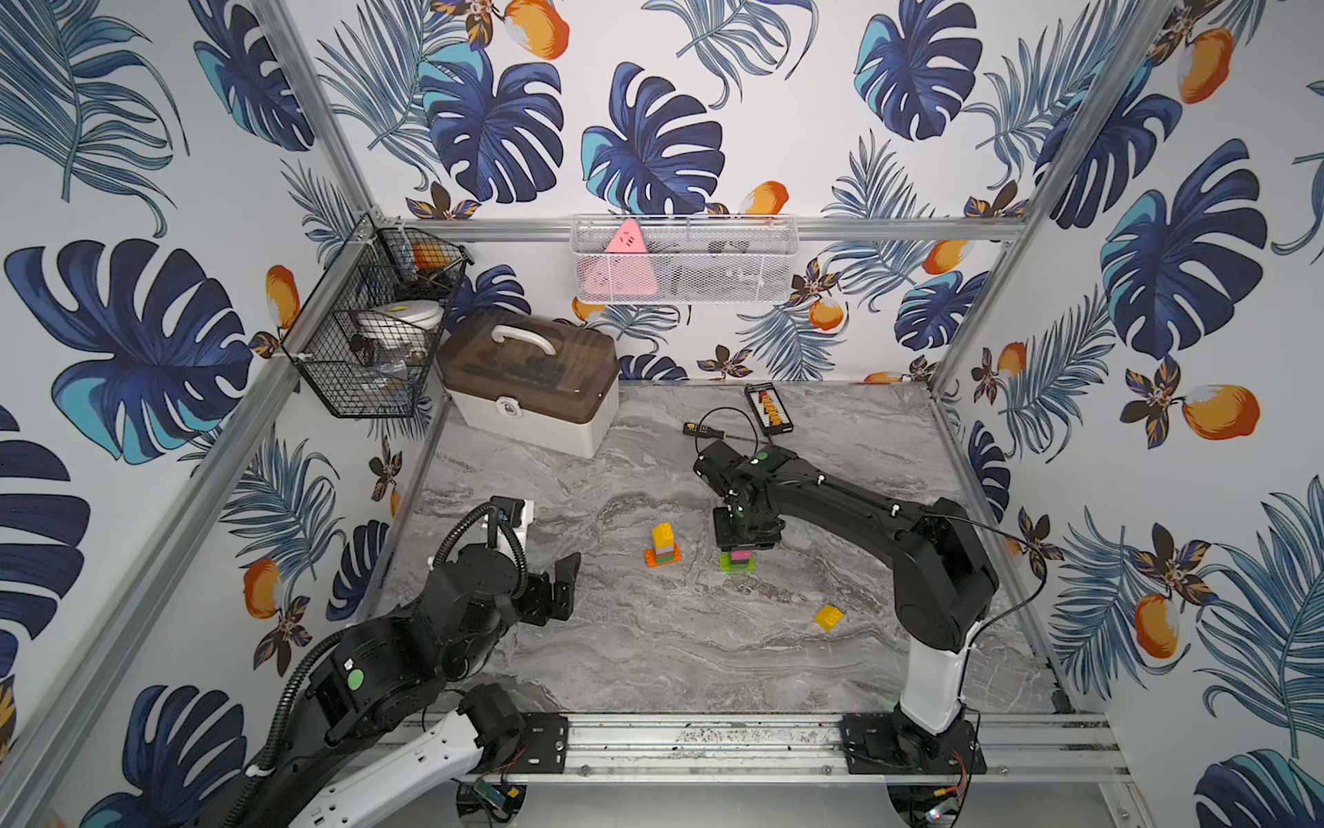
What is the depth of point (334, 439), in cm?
79.3
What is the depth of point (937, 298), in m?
1.083
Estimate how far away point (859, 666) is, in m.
0.836
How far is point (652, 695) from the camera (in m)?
0.810
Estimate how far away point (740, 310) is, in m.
1.122
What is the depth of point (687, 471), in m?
1.075
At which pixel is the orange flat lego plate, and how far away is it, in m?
(669, 554), 0.916 m
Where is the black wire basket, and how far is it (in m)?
(362, 341), 0.952 m
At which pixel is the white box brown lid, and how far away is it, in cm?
(538, 379), 99.9 cm
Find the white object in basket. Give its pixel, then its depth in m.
(405, 322), 0.811 m
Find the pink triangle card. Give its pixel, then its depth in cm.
(625, 269), 88.5 cm
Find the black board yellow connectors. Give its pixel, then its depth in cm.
(768, 406), 116.8 cm
